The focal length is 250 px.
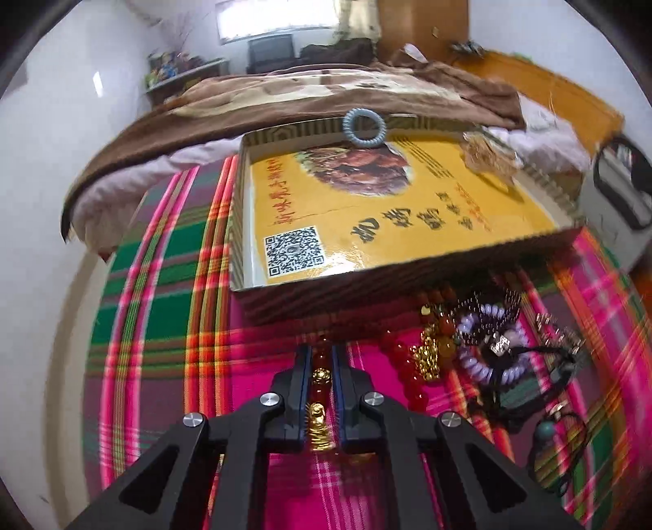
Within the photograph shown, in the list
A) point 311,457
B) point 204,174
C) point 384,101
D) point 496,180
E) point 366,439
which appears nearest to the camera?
point 366,439

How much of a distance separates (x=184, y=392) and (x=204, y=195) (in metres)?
0.197

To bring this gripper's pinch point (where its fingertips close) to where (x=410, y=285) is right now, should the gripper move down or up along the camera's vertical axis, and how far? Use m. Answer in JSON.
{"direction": "up", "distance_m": 0.034}

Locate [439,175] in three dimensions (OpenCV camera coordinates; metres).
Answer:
(0.119, -0.113, 0.219)

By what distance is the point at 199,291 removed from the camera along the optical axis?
0.158 metres

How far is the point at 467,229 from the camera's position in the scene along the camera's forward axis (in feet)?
0.566

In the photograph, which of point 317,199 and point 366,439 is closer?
point 366,439

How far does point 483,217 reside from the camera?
181 millimetres

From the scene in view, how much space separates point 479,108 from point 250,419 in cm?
112.4

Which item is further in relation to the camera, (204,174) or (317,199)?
(204,174)

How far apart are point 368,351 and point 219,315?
0.299 ft

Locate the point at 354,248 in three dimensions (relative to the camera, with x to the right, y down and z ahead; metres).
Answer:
(0.021, -0.025, 0.166)

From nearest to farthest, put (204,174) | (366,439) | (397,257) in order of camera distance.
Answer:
(366,439) → (397,257) → (204,174)

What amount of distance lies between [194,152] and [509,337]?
0.561 m

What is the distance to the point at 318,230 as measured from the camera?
17.9 centimetres

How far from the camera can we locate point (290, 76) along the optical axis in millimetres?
1000

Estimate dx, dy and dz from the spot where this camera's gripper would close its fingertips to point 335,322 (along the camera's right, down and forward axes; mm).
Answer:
(7, -14, 9)

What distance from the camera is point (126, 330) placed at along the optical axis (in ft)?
0.462

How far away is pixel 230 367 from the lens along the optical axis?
0.127 metres

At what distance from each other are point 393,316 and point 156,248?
0.666 feet

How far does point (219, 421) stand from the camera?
0.069 metres

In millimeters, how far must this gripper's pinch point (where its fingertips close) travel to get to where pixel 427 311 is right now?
65

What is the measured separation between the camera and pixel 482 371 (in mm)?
108

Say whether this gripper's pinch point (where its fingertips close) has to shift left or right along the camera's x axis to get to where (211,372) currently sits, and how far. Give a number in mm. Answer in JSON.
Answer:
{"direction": "left", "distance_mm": 62}

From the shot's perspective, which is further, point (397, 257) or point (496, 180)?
point (496, 180)

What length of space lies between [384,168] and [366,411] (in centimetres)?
22.4

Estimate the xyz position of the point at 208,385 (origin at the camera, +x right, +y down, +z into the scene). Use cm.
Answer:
(-6.3, 5.5, 12.0)
